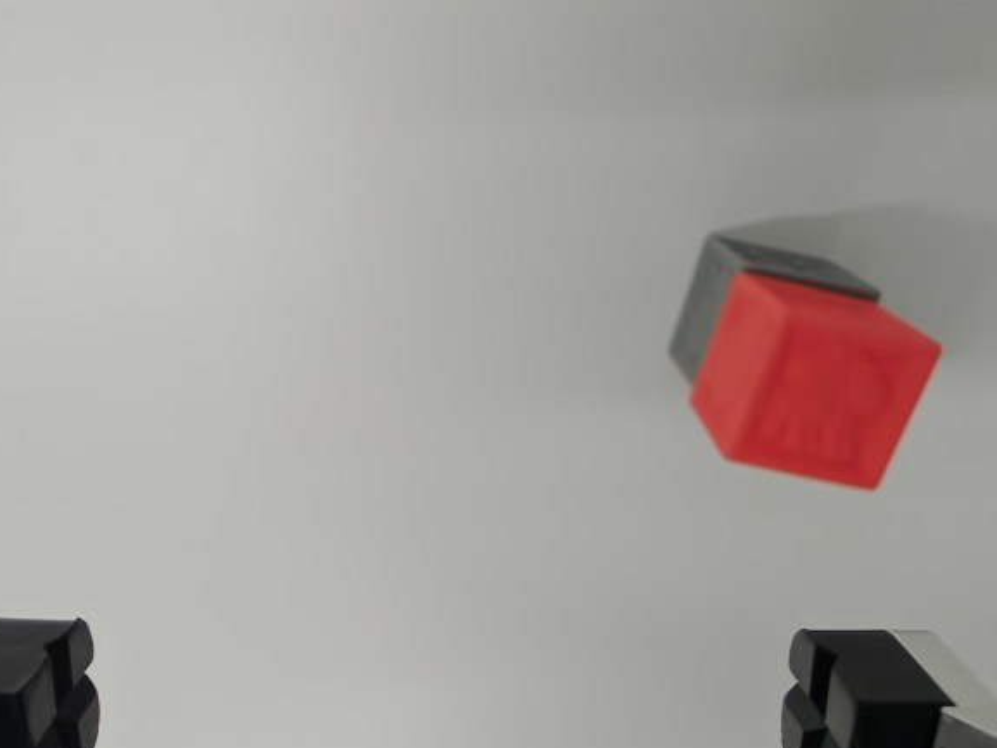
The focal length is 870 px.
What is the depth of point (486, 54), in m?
0.355
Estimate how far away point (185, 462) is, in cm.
42.3
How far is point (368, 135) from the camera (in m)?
0.366
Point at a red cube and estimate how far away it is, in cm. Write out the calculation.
Location: (811, 379)
Endpoints: (705, 357), (914, 406)
Size in pixels = √((914 - 705)² + (406 - 357)²) = 215 px
Actual size ≈ 7.4 cm
Depth = focal length × actual size / size in pixels = 870 × 7.4 / 215 = 29.9 cm
